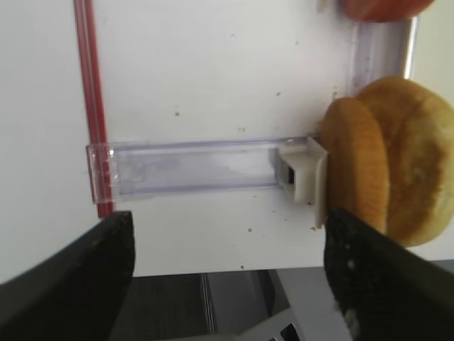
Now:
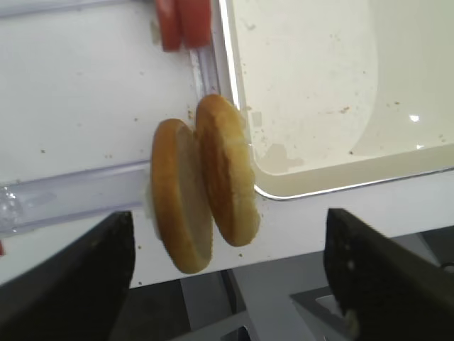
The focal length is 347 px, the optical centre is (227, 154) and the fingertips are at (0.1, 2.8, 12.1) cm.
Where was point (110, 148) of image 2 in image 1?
[244, 121]
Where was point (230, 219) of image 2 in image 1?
[417, 217]
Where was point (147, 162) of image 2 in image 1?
[286, 140]
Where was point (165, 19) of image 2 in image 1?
out of view
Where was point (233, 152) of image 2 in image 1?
[451, 144]
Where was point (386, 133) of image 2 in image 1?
out of view
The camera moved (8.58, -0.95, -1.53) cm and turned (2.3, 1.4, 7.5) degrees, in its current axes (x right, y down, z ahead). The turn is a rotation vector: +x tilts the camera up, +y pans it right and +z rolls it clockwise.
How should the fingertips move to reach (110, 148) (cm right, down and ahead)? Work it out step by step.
In image 1: (244, 121)
Lens distortion: small
With the camera's turn undone = (244, 121) rotated by (-2.3, -1.4, -7.5) degrees = (232, 134)
Parallax in x = 232 − 110 = 122 px
Pixels from centre = 232 − 227 = 5 px
Depth = (focal length × move right − pixels from centre × move ahead) ÷ parallax = (347 × 8.58 − 5 × (-1.53)) ÷ 122 = (2977.26 − (-7.65)) ÷ 122 = 2984.91 ÷ 122 = 24.5 cm
Right of the camera = (x − centre x) × depth ÷ focal length = (110 − 227) × 24.5 ÷ 347 = -8.3 cm
Down from the camera = (y − centre y) × depth ÷ focal length = (148 − 154) × 24.5 ÷ 347 = -0.4 cm
From the fingertips = (right, down, depth) − fingertips = (-8.3, -0.4, 24.5) − (0.1, 2.8, 12.1) = (-8.4, -3.2, 12.4) cm
Would closing now pinch that exact spot? no
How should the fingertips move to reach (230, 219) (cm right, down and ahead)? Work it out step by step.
In image 1: (417, 217)
Lens distortion: small
With the camera's turn undone = (417, 217) rotated by (-2.3, -1.4, -7.5) degrees = (415, 206)
Parallax in x = 415 − 230 = 185 px
Pixels from centre = 415 − 227 = 188 px
Depth = (focal length × move right − pixels from centre × move ahead) ÷ parallax = (347 × 8.58 − 188 × (-1.53)) ÷ 185 = (2977.26 − (-287.64)) ÷ 185 = 3264.9 ÷ 185 = 17.6 cm
Right of the camera = (x − centre x) × depth ÷ focal length = (230 − 227) × 17.6 ÷ 347 = 0.2 cm
Down from the camera = (y − centre y) × depth ÷ focal length = (219 − 154) × 17.6 ÷ 347 = 3.3 cm
From the fingertips = (right, down, depth) − fingertips = (0.2, 3.3, 17.6) − (0.1, 2.8, 12.1) = (0.1, 0.5, 5.5) cm
Would closing now pinch that exact spot? no
